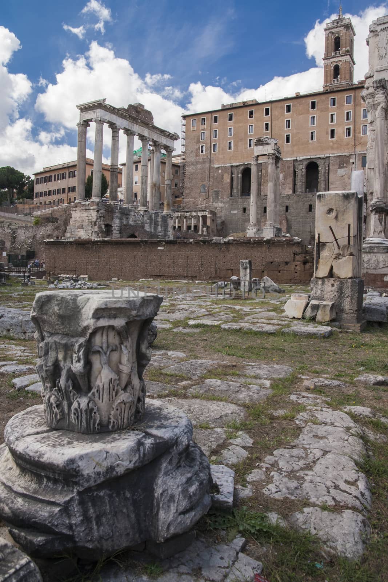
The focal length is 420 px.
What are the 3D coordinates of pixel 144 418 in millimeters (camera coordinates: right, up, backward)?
(-260, -675, -2230)

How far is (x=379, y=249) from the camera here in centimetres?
1623

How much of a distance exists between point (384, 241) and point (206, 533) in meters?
16.6

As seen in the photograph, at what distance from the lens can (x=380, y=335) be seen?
773 centimetres

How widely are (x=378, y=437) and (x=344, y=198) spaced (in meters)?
6.03

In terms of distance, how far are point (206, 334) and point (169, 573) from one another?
5.78 m

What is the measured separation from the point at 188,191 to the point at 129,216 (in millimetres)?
26958

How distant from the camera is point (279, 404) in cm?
378

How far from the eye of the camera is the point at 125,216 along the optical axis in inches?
1280

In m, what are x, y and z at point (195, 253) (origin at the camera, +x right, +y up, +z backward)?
(0.09, 1.90, -21.31)

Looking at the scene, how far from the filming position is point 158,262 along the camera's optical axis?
72.1ft

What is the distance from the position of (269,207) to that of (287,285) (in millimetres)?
14066

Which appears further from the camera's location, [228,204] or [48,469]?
[228,204]

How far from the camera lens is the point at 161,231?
116 feet

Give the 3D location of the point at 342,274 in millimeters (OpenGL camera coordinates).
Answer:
(2931, 328, -8344)

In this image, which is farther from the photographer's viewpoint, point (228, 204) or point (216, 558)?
point (228, 204)

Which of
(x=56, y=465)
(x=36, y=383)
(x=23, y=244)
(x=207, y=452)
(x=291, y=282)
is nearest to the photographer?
(x=56, y=465)

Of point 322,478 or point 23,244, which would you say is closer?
point 322,478

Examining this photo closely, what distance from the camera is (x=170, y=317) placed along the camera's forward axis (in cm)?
930

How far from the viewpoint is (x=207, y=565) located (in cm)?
179

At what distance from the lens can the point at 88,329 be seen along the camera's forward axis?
2.05 meters

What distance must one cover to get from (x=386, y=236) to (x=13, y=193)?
70028 millimetres

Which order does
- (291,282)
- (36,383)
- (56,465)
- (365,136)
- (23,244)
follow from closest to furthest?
(56,465), (36,383), (291,282), (23,244), (365,136)
